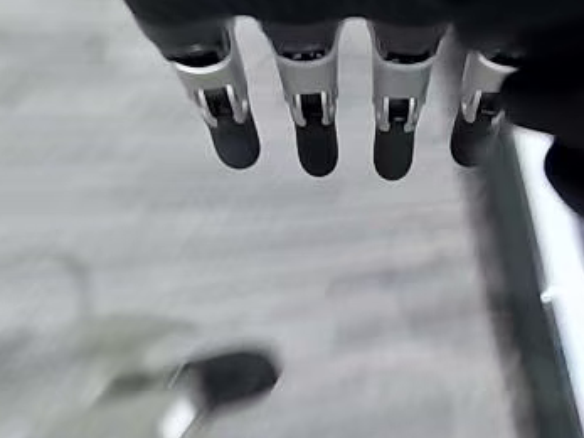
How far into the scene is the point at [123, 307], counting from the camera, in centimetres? 60.1 cm
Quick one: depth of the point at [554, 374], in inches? 23.1 in
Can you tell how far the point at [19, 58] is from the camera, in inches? 25.9 in
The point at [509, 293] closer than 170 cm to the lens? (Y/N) Y
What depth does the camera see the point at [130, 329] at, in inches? 23.5 in
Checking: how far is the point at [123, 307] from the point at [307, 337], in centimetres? 20.2 cm
